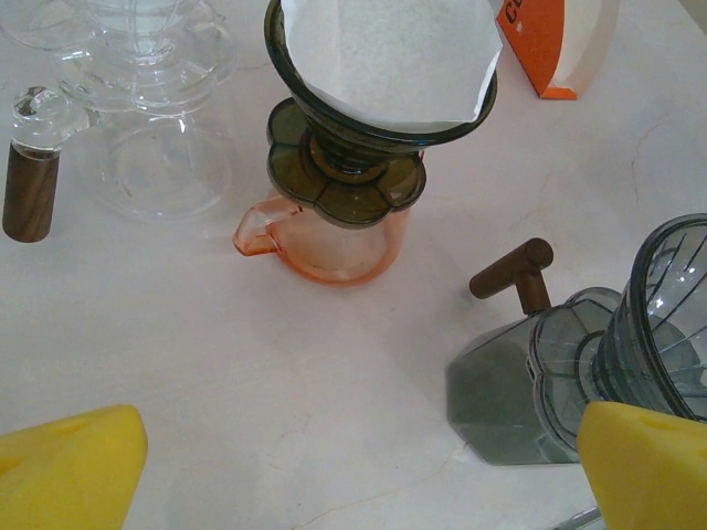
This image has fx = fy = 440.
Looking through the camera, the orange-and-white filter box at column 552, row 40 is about 44 centimeters away.
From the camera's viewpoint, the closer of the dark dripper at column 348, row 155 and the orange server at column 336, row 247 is the dark dripper.
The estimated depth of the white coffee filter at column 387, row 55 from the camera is 22 centimeters.
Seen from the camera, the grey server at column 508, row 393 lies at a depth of 23 centimeters.
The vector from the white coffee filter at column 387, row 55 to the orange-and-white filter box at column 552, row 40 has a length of 31 centimeters.
